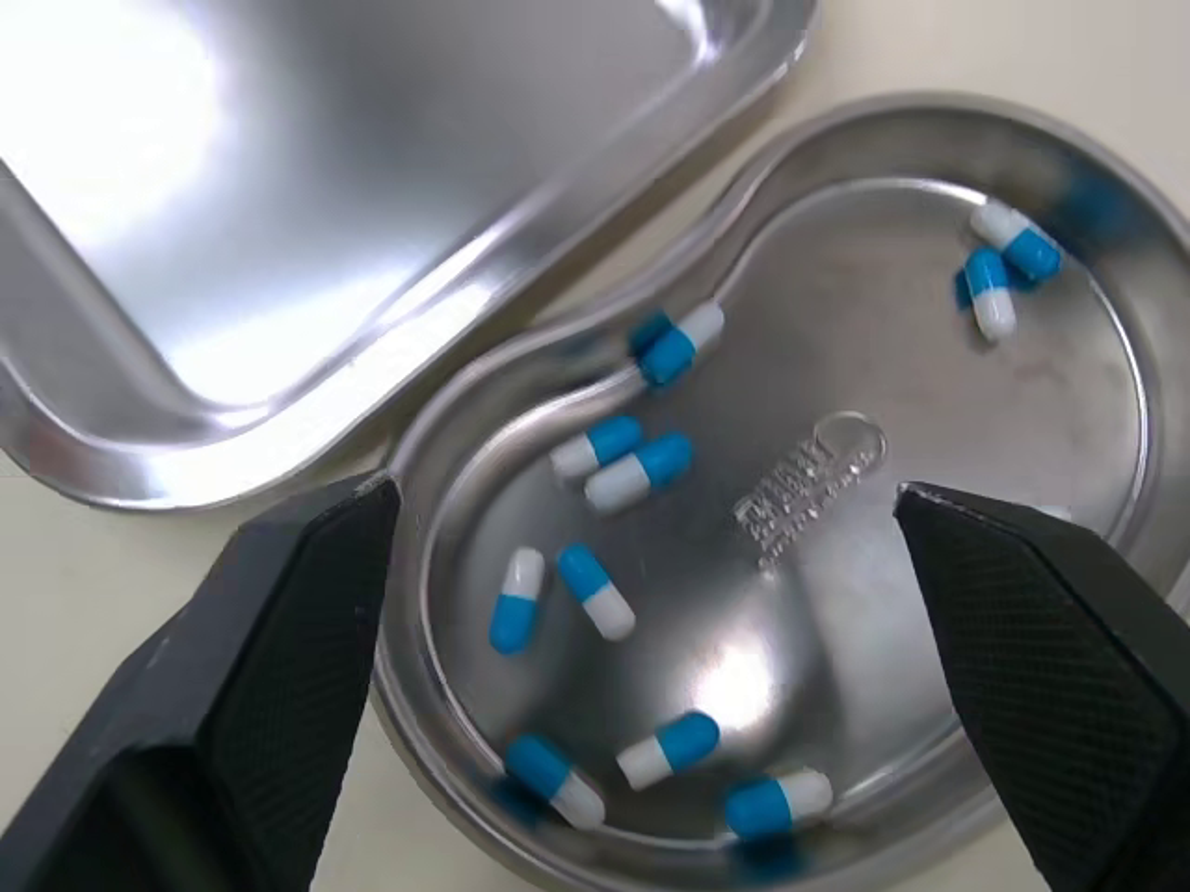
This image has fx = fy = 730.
How long is the blue-white capsule at pixel x=688, y=738 physically? 0.020 m.
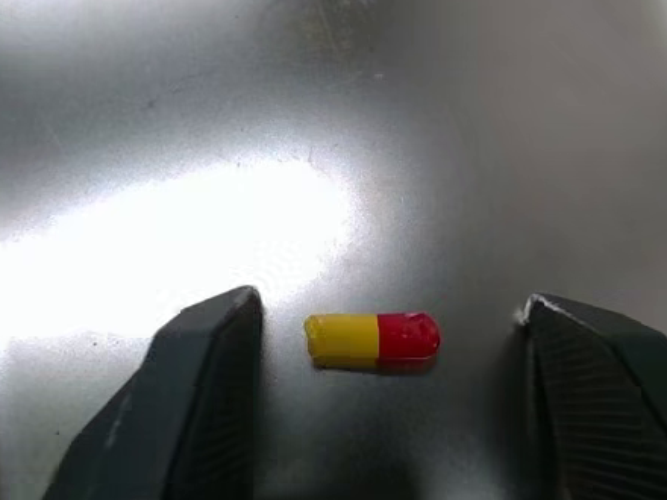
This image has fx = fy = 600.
How long is the red-and-yellow capsule physically? 0.022 m.
